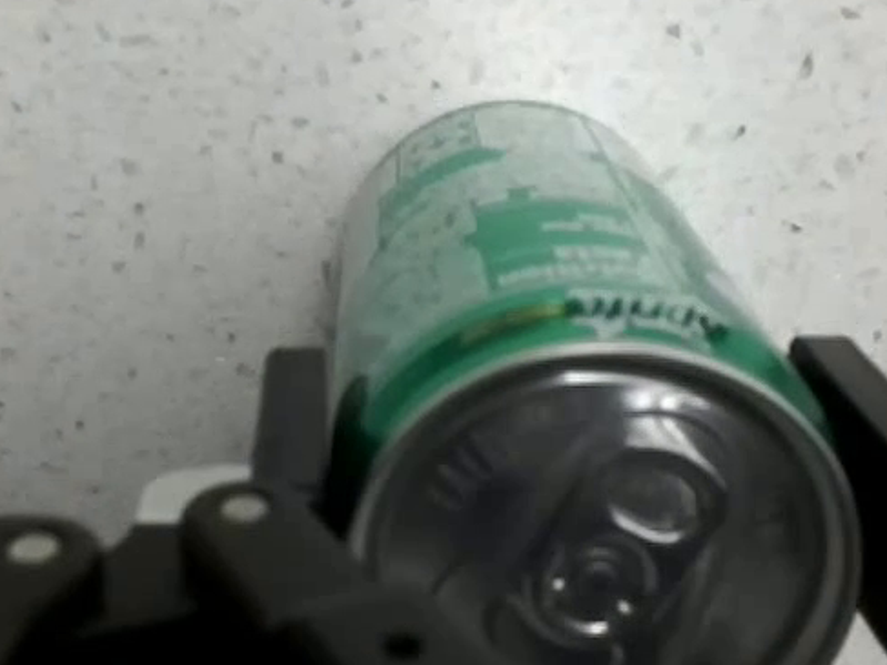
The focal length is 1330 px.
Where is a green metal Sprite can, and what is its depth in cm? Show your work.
Position in the image: (589, 469)
Edges: (337, 402), (815, 402)
Apparent span = 815 - 337 = 478 px
Real span: about 5.1 cm
Depth = focal length * real span / apparent span = 1330 * 5.1 / 478 = 14.2 cm
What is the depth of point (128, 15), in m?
0.225
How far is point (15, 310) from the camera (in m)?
0.246
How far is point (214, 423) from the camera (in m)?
0.252
